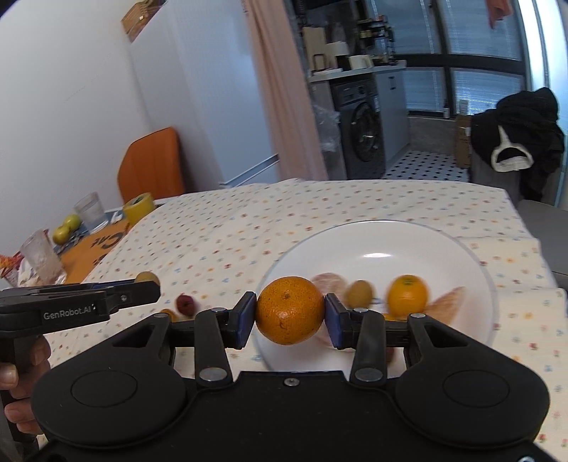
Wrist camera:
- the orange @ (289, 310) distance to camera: 0.123 m
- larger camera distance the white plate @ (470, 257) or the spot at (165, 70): The spot at (165, 70)
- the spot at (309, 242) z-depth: 0.282 m
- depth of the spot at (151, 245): 0.448 m
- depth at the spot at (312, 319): 0.125 m
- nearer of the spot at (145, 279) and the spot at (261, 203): The spot at (145, 279)
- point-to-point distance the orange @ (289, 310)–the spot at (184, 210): 0.478 m
